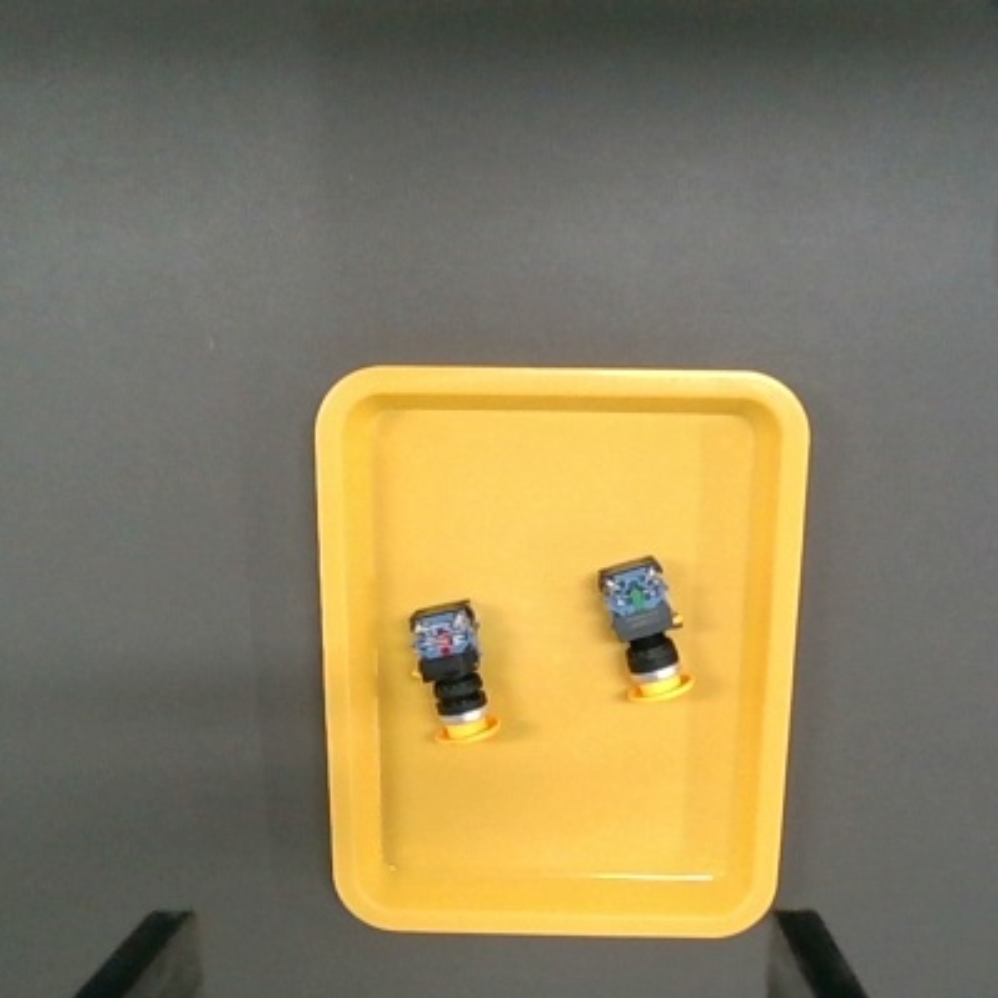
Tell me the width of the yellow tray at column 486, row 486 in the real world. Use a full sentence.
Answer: Side to side, the width of the yellow tray at column 486, row 486 is about 10.4in.
